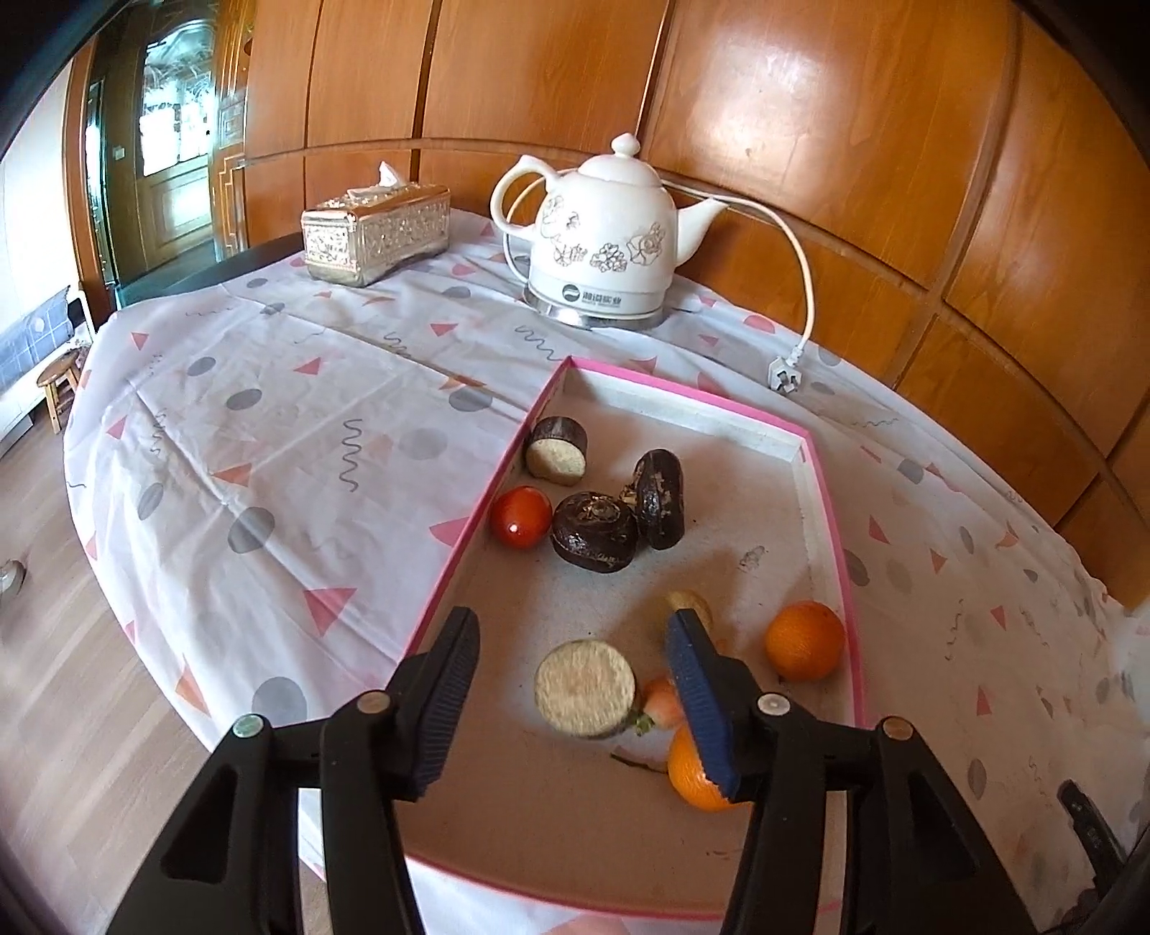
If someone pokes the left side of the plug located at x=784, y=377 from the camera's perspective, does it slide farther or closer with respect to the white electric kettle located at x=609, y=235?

farther

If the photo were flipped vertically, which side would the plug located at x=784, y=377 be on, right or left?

right

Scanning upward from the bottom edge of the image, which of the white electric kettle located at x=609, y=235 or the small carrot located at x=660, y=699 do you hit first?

the small carrot

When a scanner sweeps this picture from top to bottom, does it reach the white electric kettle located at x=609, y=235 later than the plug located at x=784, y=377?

no

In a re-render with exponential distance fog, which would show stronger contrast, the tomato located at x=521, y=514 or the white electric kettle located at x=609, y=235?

the tomato

